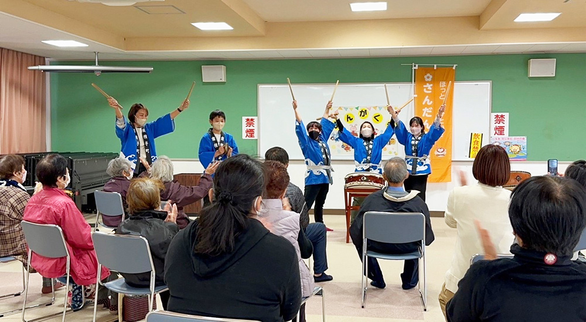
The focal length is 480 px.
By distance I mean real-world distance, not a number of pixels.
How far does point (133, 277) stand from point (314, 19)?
15.5 ft

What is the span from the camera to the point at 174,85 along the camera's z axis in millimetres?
7711

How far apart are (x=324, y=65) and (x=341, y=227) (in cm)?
251

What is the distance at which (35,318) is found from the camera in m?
3.33

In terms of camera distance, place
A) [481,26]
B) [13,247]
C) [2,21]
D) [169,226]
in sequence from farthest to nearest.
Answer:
[481,26] > [2,21] > [13,247] > [169,226]

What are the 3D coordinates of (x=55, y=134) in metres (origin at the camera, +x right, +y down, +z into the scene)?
(-3.93, -0.44, 8.02)

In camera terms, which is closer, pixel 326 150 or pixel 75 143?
pixel 326 150

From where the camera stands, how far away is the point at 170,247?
162cm

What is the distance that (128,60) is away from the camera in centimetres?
780

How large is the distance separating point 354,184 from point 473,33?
8.88 feet

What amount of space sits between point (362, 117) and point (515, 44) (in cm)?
228

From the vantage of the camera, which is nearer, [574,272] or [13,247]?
[574,272]

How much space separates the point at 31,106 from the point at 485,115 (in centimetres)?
686

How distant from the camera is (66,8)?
5.18 metres

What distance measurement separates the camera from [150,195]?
2746 millimetres

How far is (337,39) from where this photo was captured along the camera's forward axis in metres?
6.62

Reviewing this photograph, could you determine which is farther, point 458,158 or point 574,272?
point 458,158

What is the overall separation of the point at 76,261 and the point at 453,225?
232cm

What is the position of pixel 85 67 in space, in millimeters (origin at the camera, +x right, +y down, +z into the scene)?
(-2888, -1308, 6730)

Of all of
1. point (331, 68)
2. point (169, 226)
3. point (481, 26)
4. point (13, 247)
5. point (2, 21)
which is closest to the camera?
point (169, 226)

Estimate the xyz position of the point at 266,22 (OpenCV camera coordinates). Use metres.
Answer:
(-0.36, -1.92, 6.70)

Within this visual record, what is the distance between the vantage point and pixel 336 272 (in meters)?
4.46

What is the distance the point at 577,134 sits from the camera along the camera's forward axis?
700cm
